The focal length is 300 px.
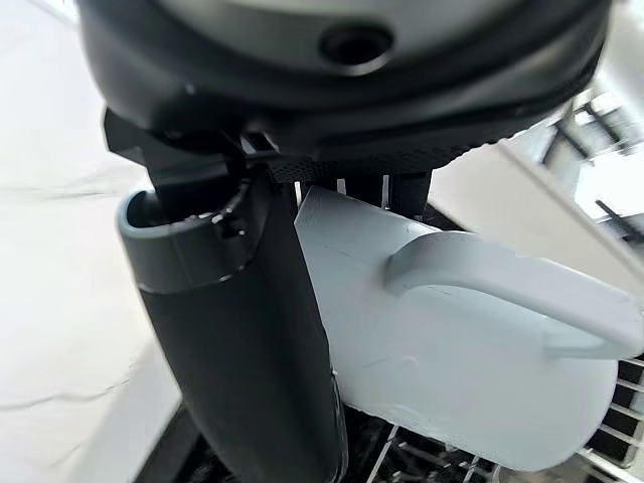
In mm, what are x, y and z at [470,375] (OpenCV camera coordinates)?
(50, 41, 101)

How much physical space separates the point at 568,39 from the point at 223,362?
3.02 inches

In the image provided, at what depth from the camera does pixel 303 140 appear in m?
0.052

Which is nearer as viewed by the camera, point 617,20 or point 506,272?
point 506,272

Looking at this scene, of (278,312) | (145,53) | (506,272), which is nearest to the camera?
(145,53)

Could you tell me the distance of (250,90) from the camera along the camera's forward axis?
0.045 metres

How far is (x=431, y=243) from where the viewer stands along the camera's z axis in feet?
0.293

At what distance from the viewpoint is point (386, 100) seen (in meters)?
0.045

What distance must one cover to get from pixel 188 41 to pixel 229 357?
0.054 metres

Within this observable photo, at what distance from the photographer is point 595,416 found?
3.95 inches

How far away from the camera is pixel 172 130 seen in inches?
2.02

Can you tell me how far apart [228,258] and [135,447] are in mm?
227

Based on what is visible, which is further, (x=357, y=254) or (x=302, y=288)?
(x=357, y=254)

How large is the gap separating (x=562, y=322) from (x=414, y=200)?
0.068m

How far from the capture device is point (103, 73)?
0.151ft

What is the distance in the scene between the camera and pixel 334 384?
0.099 m

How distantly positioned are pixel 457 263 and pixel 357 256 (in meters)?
0.030

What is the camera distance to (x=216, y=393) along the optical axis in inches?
2.57

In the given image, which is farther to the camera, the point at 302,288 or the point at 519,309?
the point at 519,309

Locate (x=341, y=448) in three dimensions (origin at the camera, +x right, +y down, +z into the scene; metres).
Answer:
(0.007, 0.059, 0.093)

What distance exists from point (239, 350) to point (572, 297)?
9.0cm

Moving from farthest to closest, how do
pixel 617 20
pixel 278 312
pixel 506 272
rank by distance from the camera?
pixel 617 20 > pixel 506 272 > pixel 278 312

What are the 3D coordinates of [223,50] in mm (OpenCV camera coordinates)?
(-13, -28, 42)
